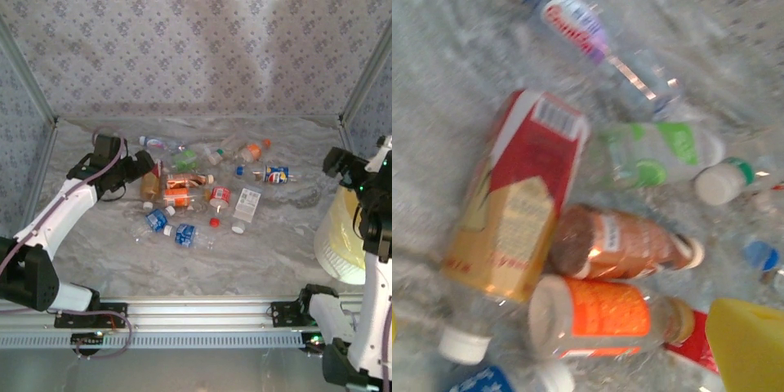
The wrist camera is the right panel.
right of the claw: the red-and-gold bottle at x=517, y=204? nope
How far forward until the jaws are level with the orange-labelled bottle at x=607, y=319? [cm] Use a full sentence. The forward offset of the orange-labelled bottle at x=607, y=319 from the gripper's fingertips along the approach axis is 9.9 cm.
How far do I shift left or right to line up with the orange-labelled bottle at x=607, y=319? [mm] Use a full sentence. The arm's lateral step to align the jaws with the orange-labelled bottle at x=607, y=319 is 41 mm right.
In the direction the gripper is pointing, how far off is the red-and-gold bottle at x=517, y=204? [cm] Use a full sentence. The forward offset of the red-and-gold bottle at x=517, y=204 from the gripper's fingertips along the approach axis is 11.1 cm.
